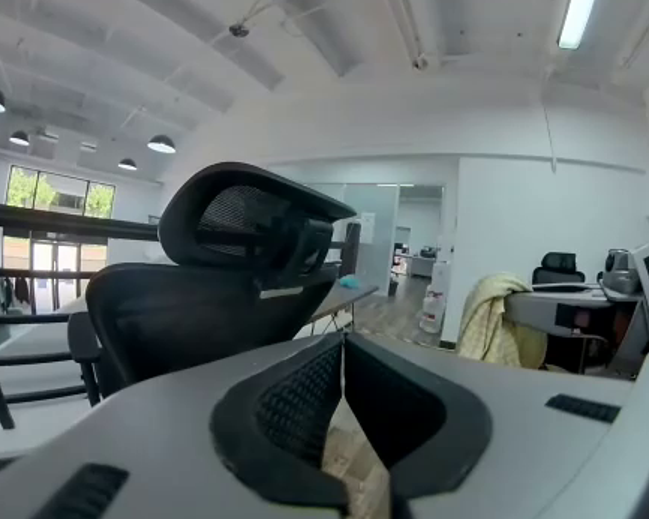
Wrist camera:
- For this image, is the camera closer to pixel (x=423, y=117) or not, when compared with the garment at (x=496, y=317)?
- No
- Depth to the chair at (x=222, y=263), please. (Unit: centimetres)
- Estimated at 31.8cm.
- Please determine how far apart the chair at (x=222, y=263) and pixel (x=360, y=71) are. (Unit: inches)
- Around 141.8in.
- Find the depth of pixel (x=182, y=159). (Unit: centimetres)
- Around 516.6cm.
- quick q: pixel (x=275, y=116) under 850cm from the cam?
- Yes
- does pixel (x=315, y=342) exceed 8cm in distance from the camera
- Yes
